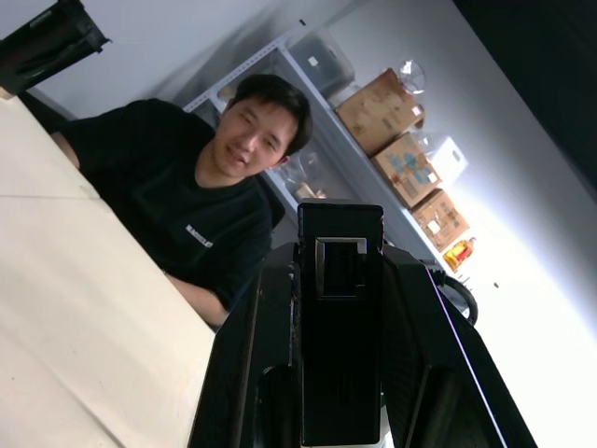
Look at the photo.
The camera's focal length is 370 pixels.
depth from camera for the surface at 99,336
363 mm.
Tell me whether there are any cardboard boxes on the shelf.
Yes, there are.
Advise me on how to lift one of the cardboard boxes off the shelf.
Support it from underneath with both hands.
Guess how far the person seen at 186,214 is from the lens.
890 mm.
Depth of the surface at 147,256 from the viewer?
794 mm.
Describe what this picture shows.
A tilted view past a black gripper shows a person in a dark T-shirt sitting at a pale table, with cardboard boxes on a shelf behind them.
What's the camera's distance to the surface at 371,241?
92 mm.
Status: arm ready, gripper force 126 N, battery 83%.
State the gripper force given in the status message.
The gripper force is 126 N.
